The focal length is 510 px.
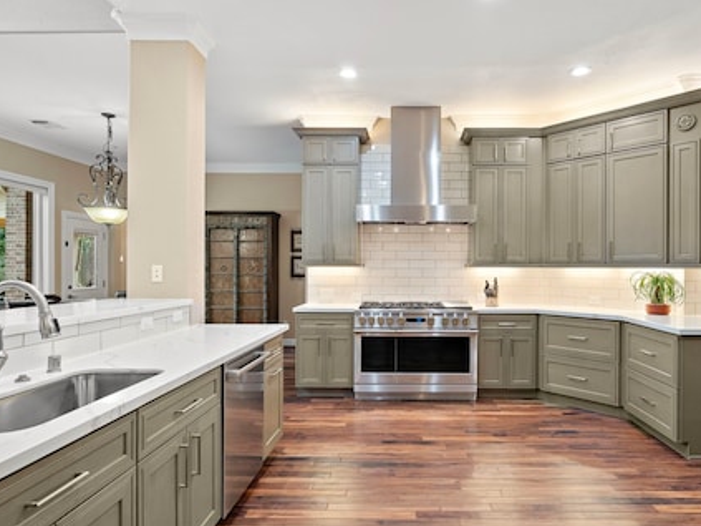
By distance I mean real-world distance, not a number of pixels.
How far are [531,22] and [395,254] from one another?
282 centimetres

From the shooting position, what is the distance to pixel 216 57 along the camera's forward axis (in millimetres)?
4012

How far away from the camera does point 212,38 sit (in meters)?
3.66

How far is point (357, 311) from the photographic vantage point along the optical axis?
495 centimetres

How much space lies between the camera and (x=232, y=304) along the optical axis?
762 cm

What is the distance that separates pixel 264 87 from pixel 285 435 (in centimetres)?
296

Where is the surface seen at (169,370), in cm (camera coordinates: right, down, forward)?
(-71, 43, 212)

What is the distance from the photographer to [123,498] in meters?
1.65

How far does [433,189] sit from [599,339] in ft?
7.11

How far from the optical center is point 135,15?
133 inches

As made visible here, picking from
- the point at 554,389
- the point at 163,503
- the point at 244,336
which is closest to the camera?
the point at 163,503

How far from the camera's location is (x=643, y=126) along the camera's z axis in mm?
4127

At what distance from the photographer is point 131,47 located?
11.5 feet

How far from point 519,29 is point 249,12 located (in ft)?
5.75

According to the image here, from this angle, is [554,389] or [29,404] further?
[554,389]

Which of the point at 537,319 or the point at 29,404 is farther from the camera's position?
the point at 537,319

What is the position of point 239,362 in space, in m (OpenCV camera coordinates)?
(-0.57, 0.52, 2.73)

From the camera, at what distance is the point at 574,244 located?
4.72m

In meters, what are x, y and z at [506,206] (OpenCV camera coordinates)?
(1.61, -0.58, 5.08)

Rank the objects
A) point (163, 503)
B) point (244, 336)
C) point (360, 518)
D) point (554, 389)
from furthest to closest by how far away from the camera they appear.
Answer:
point (554, 389), point (244, 336), point (360, 518), point (163, 503)

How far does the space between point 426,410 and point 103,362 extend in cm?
296

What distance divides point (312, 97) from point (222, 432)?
11.0 feet

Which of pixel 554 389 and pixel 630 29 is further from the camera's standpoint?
pixel 554 389
